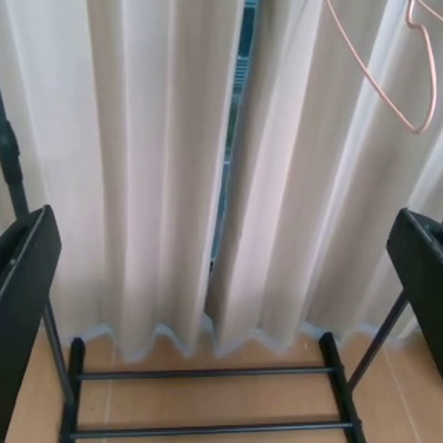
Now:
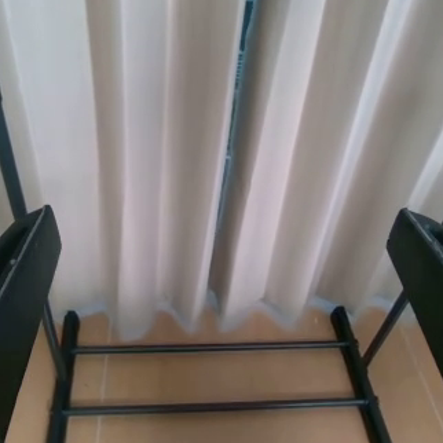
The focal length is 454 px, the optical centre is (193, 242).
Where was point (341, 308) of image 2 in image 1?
[329, 334]
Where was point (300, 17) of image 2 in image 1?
[285, 93]
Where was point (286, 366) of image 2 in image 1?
[278, 390]
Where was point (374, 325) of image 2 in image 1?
[360, 351]
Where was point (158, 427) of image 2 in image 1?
out of view
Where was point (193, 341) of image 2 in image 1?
[191, 367]
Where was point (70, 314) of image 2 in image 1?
[77, 341]
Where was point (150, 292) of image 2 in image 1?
[151, 321]
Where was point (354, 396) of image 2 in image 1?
[340, 420]
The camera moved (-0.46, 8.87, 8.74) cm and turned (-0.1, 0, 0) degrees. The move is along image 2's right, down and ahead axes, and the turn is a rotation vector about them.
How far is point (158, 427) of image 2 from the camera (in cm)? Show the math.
In image 1: out of view, so can't triangulate
Depth ~ 103.4 cm
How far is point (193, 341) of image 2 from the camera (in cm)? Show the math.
In image 1: (191, 367)
Lens distortion: small
Corrected for the turn = (191, 367) rotated by (0.1, 0, 0) degrees = (191, 366)
Shift in y = 366 - 341 = 25 px
Pixels from centre = 366 - 242 = 124 px
Depth = (focal length * move down - pixels from centre * move ahead) / shift = (454 * 8.87 - 124 * 8.74) / 25 = (4026.98 - 1083.76) / 25 = 2943.22 / 25 = 117.7 cm
